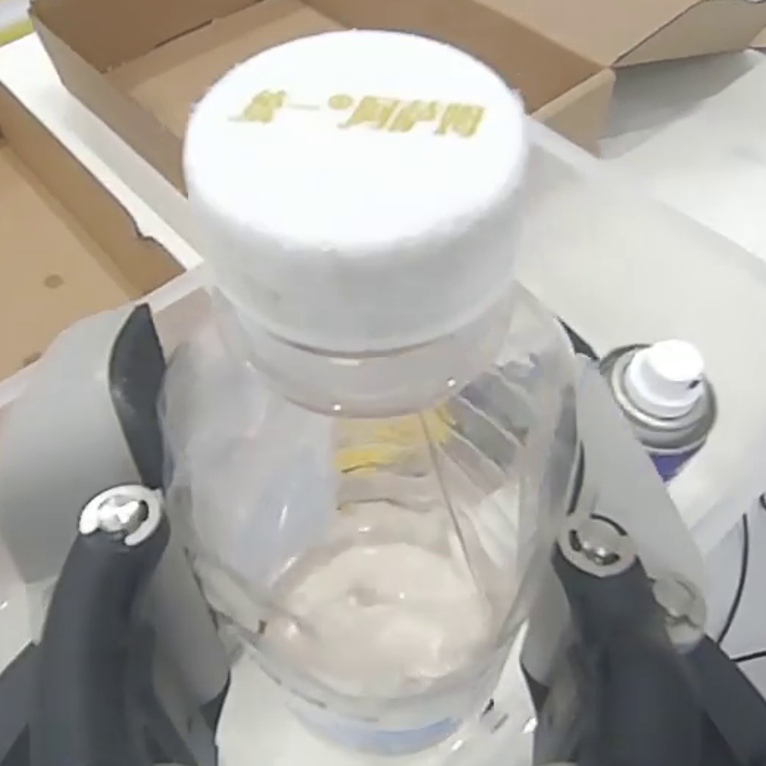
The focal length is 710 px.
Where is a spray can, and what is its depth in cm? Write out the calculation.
Location: (660, 384)
Edges: (638, 345), (700, 447)
Size in the image = √((700 - 638)² + (447 - 345)²) = 119 px
Physical size ≈ 3.8 cm
Depth = focal length · physical size / size in the image = 710 · 3.8 / 119 = 22.7 cm
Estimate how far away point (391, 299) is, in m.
0.075
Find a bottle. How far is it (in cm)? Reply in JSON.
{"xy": [340, 250], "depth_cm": 7.0}
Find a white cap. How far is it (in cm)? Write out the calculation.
Location: (353, 169)
Edges: (188, 192), (518, 192)
Size in the image = 518 - 188 = 330 px
Physical size ≈ 3.5 cm
Depth = focal length · physical size / size in the image = 710 · 3.5 / 330 = 7.5 cm
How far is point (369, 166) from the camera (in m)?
0.074
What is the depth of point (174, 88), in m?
0.507
